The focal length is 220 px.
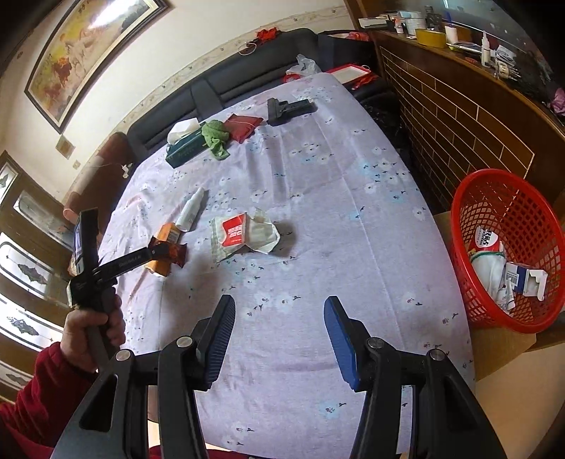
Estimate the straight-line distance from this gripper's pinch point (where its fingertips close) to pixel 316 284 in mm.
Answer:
119

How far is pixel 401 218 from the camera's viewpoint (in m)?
0.23

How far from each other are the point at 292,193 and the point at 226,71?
140.4cm

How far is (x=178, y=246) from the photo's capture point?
34.8 cm

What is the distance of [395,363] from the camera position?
0.202 ft

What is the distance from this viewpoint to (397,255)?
214 millimetres

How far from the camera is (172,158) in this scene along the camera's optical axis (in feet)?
1.73

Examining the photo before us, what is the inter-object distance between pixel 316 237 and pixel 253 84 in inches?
54.82

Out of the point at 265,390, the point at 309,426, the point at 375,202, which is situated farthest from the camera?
the point at 375,202

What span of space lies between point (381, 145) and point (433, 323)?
10.70 inches

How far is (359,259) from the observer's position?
232 mm

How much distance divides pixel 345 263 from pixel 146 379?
8.67 inches

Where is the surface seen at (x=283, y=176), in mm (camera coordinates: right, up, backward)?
(7, 112, -350)

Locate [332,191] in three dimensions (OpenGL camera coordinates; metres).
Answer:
(0.075, 0.073, -0.295)

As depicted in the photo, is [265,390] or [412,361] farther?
[265,390]

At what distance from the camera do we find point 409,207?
232 mm

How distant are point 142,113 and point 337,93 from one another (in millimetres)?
1903

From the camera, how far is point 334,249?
251mm

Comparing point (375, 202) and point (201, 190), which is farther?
point (201, 190)

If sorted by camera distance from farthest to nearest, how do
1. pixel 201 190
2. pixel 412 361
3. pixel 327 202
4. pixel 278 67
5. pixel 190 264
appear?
pixel 278 67, pixel 201 190, pixel 190 264, pixel 327 202, pixel 412 361

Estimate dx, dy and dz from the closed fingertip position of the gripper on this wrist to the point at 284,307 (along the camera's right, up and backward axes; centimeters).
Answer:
(0.6, -3.7, -11.4)

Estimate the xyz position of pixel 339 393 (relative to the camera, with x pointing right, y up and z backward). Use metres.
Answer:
(0.060, -0.148, -0.171)

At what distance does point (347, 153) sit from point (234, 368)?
0.35 metres

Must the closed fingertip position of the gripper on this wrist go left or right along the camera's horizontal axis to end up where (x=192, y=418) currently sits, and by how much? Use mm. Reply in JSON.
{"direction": "left", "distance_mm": 26}

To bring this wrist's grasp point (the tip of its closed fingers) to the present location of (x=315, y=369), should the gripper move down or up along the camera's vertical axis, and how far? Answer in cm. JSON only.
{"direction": "down", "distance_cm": 9.3}

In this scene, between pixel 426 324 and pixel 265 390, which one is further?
pixel 265 390

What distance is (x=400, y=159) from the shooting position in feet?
0.91
